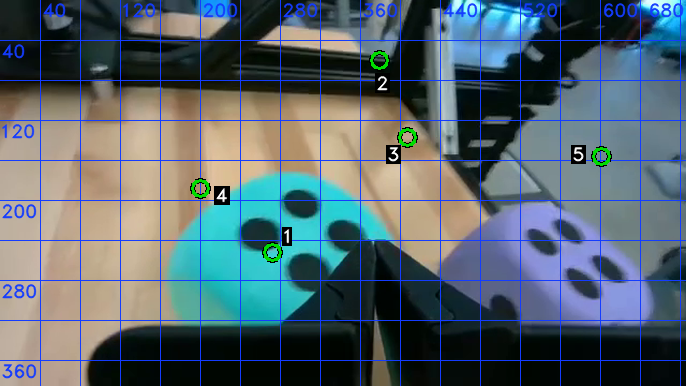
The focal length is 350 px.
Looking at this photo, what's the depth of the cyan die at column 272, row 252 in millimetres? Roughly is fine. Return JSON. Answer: {"estimate_mm": 136}
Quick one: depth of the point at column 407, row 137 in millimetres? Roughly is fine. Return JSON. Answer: {"estimate_mm": 374}
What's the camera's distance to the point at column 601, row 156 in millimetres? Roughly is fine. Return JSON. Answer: {"estimate_mm": 2370}
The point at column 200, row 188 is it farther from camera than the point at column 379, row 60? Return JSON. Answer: {"estimate": false}
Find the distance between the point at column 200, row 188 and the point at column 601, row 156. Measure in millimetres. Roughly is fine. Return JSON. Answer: {"estimate_mm": 2840}
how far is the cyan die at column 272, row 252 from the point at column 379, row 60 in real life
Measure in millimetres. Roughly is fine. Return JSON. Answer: {"estimate_mm": 354}
